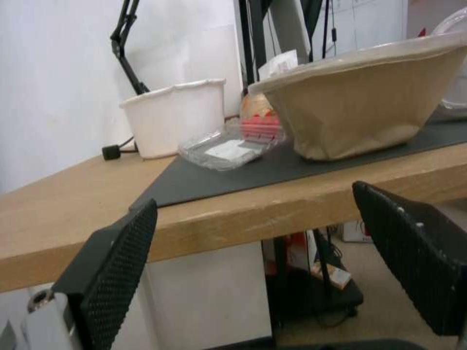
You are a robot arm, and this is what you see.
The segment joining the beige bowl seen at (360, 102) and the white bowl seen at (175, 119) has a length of 325 mm.
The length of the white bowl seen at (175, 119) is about 189 mm.
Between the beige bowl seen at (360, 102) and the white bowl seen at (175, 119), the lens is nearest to the beige bowl.
